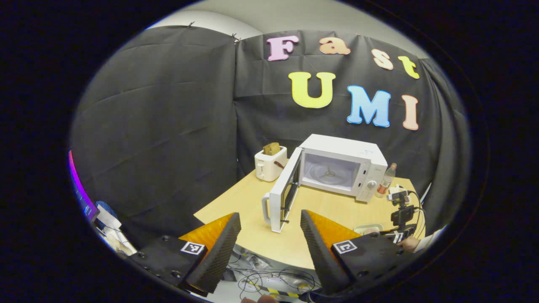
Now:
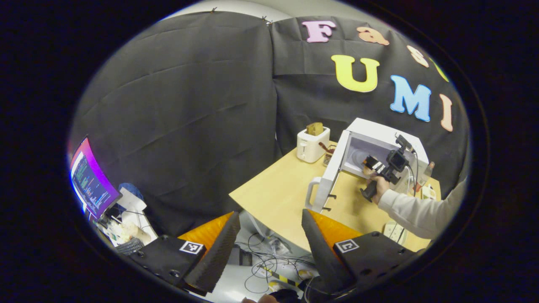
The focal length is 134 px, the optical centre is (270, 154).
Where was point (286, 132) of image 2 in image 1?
[247, 154]
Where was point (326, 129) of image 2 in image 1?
[283, 148]
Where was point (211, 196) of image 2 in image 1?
[178, 217]
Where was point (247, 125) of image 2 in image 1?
[208, 147]
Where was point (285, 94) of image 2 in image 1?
[244, 117]
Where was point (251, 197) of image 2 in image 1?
[214, 217]
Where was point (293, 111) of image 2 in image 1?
[252, 133]
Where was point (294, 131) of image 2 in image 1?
[252, 153]
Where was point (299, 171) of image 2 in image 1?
[259, 189]
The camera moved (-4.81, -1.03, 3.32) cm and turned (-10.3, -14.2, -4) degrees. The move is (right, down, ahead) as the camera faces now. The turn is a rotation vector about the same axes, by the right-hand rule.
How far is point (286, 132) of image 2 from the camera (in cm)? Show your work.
Same point in image 1: (247, 154)
Lens distortion: small
Corrected for the turn = (247, 154) rotated by (10.3, 14.2, 4) degrees = (281, 129)
Parallax in x = 281 - 286 = -5 px, too small to triangulate
Depth by eye: about 119.7 cm
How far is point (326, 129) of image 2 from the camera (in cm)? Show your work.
Same point in image 1: (283, 148)
Lens distortion: too large to triangulate
Depth by eye: about 78.7 cm
